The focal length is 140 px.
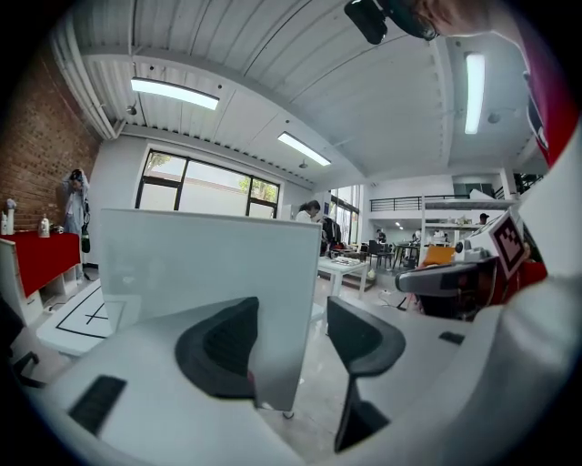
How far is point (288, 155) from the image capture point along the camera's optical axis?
2932 millimetres

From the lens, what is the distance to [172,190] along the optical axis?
7.417 feet

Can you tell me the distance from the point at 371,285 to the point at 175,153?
5.126 m

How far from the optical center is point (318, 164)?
10.597 feet

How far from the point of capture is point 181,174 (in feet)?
7.701

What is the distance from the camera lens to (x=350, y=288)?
8.703 feet

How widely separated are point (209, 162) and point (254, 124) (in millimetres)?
1486

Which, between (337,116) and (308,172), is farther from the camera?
(308,172)

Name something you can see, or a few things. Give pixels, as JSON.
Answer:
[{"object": "door panel", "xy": [209, 292]}]

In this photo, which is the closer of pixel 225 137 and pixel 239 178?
pixel 225 137

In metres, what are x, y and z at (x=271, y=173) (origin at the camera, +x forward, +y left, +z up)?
(3.541, 0.562, 1.609)

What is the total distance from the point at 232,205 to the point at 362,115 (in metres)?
3.167

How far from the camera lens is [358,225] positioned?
185.33 inches

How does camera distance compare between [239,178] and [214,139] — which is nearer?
[214,139]

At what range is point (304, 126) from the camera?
5.720ft

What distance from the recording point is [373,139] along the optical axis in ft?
6.491

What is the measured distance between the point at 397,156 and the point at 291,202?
2.938 metres

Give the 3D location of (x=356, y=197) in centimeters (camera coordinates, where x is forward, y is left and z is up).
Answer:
(473.6, -240.4, 128.0)
